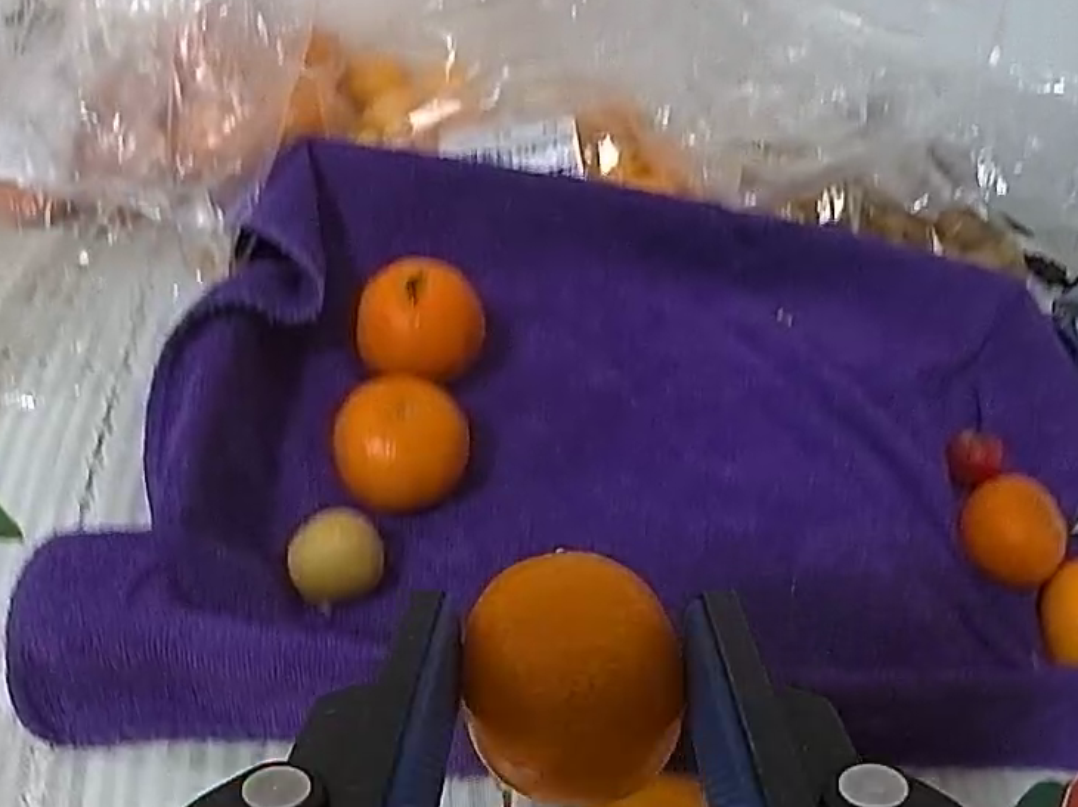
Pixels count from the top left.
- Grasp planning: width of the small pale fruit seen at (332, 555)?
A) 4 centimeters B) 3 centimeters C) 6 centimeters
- B
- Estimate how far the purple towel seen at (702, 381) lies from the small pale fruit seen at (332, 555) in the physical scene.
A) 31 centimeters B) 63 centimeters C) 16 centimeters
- C
